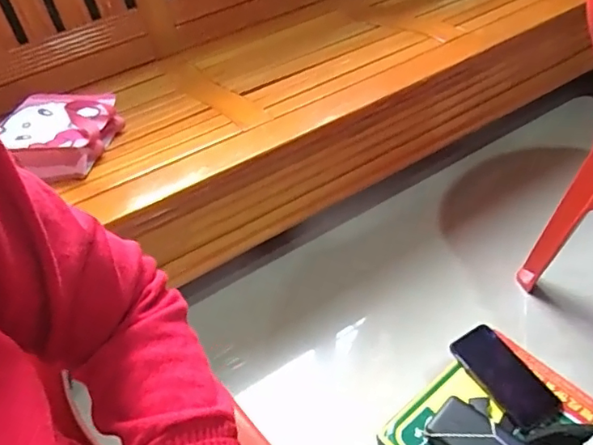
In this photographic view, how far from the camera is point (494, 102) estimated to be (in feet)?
4.267

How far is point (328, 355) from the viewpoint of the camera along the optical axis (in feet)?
3.866

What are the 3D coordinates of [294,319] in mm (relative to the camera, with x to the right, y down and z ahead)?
(-5, 206, 1143)

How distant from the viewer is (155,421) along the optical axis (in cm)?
28.4

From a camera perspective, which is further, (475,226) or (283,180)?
(475,226)

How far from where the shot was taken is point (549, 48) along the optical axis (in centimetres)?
128.5

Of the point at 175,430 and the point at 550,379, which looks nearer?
the point at 175,430

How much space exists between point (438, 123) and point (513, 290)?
395mm

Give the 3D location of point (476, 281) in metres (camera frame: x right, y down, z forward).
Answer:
(0.381, 0.126, 1.149)

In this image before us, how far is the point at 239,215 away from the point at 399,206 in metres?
0.444

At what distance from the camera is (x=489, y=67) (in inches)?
48.16

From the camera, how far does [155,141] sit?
3.620 feet

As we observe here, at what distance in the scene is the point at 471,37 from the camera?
120.2 cm

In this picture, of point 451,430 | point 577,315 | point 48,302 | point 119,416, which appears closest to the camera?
point 48,302

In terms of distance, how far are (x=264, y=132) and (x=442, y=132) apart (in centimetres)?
44.3

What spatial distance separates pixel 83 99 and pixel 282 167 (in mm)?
417

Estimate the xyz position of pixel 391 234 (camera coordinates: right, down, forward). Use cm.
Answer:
(22.2, 2.8, 126.1)

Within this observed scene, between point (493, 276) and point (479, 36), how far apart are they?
0.528m

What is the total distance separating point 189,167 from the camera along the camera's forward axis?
1.045 m

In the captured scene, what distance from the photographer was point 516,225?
1.173 metres

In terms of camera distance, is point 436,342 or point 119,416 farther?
point 436,342

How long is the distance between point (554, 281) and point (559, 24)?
602 millimetres

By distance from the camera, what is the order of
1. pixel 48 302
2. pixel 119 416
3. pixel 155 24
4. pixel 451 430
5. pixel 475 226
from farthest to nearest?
pixel 155 24
pixel 475 226
pixel 451 430
pixel 119 416
pixel 48 302
